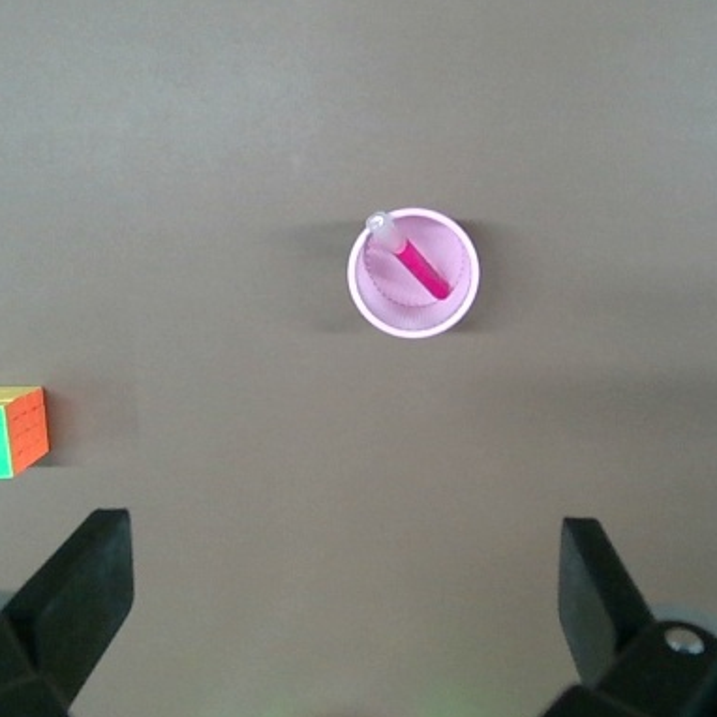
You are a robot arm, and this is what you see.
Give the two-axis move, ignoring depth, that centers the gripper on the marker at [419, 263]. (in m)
Jog 0.030 m right and 0.046 m up.

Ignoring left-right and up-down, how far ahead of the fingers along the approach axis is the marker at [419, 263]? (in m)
Close to 0.376 m.

